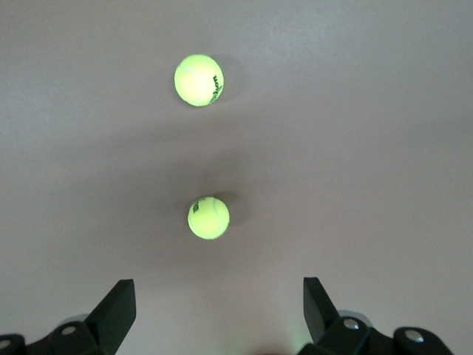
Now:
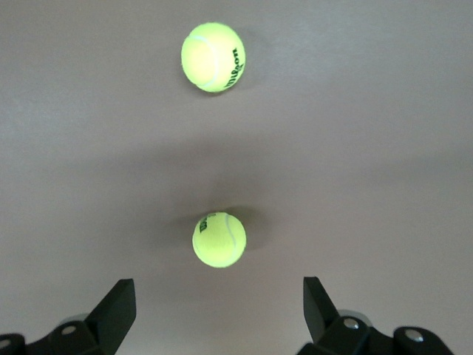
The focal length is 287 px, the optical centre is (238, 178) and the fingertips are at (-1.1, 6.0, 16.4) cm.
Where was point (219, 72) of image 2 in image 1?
[204, 93]
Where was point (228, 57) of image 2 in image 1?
[209, 82]
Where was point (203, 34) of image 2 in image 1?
[191, 66]
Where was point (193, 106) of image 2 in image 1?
[184, 115]
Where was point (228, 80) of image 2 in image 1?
[210, 98]
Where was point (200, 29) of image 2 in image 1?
[188, 61]
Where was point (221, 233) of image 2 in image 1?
[210, 213]
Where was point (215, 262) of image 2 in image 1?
[205, 235]
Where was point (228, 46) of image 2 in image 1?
[210, 74]
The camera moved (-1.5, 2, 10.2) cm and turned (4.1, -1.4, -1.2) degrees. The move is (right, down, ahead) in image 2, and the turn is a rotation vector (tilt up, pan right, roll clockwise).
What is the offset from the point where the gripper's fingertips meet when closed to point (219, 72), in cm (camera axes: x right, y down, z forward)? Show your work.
Match in image 1: (204, 93)
Lens distortion: small
With the camera's turn undone = (204, 93) rotated by (-4.1, 1.4, 1.2) degrees = (213, 114)
Shift in y = 114 - 72 = 42 px
Pixels from centre = 114 - 178 = -64 px
Depth = (focal length * move down - pixels from centre * move ahead) / shift = (287 * 2 - (-64) * 10.2) / 42 = (574 - (-652.8)) / 42 = 1226.8 / 42 = 29.2 cm
Right of the camera = (x - centre x) * depth / focal length = (219 - 238) * 29.2 / 287 = -1.9 cm
Down from the camera = (y - centre y) * depth / focal length = (72 - 178) * 29.2 / 287 = -10.8 cm
Offset = (right, down, depth) - fingertips = (-1.9, -10.8, 29.2) - (-1.1, 6.0, 16.4) = (-0.8, -16.8, 12.8) cm
Between the fingers? no
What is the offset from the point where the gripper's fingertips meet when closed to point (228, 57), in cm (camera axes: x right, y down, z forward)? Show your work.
Match in image 1: (209, 82)
Lens distortion: small
With the camera's turn undone = (209, 82) rotated by (-4.1, 1.4, 1.2) degrees = (218, 104)
Shift in y = 104 - 57 = 47 px
Pixels from centre = 104 - 178 = -74 px
Depth = (focal length * move down - pixels from centre * move ahead) / shift = (287 * 2 - (-74) * 10.2) / 47 = (574 - (-754.8)) / 47 = 1328.8 / 47 = 28.3 cm
Right of the camera = (x - centre x) * depth / focal length = (228 - 238) * 28.3 / 287 = -1.0 cm
Down from the camera = (y - centre y) * depth / focal length = (57 - 178) * 28.3 / 287 = -11.9 cm
Offset = (right, down, depth) - fingertips = (-1.0, -11.9, 28.3) - (-1.1, 6.0, 16.4) = (0.1, -17.9, 11.9) cm
Between the fingers? no
